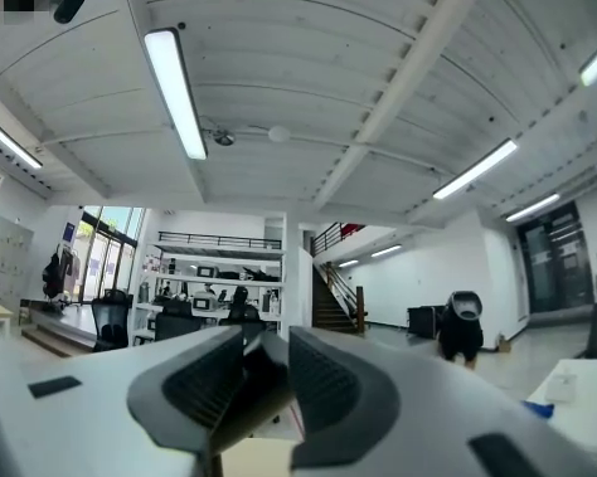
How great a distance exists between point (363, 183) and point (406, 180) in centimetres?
66.4

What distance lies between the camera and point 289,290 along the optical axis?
8.841 feet

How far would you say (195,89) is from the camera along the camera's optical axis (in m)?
1.204

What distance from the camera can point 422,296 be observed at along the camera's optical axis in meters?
4.200

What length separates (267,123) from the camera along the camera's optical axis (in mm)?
1688

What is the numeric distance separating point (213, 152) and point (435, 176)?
10.192 feet

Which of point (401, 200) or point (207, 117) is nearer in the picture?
point (207, 117)

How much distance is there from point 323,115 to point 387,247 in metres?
4.483

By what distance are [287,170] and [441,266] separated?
12.935 ft

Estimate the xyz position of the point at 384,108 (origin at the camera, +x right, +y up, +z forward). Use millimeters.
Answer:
(769, 1085, 1393)

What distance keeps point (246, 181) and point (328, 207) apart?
1.501m

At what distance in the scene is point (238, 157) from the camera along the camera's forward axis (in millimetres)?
2138

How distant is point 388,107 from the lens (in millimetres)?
1352

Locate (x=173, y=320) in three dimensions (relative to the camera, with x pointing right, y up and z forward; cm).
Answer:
(-126.4, -86.7, 159.9)

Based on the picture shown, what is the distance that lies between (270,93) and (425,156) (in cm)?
200.0

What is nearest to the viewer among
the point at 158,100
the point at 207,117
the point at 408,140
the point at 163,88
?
the point at 163,88

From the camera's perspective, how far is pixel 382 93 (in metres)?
1.377

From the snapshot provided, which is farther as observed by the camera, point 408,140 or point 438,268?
point 438,268

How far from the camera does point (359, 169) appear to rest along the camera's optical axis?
2442mm

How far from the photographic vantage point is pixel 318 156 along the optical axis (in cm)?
220.5

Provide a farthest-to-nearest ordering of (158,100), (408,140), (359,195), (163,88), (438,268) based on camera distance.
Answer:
(438,268), (359,195), (408,140), (158,100), (163,88)

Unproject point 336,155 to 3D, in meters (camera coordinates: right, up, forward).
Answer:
(0.481, 0.991, 2.182)

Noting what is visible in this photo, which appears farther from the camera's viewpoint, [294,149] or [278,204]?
[278,204]
